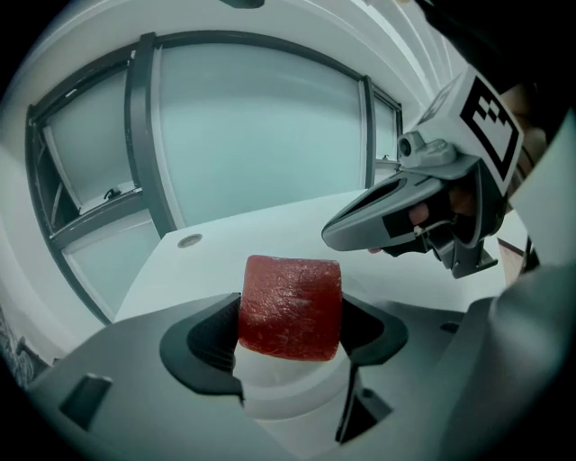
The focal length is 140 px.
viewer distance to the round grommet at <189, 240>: 30.0 cm
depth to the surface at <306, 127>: 75.3 cm
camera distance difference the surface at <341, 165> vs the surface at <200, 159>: 45.7 cm
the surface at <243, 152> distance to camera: 65.0 cm
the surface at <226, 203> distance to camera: 71.1 cm
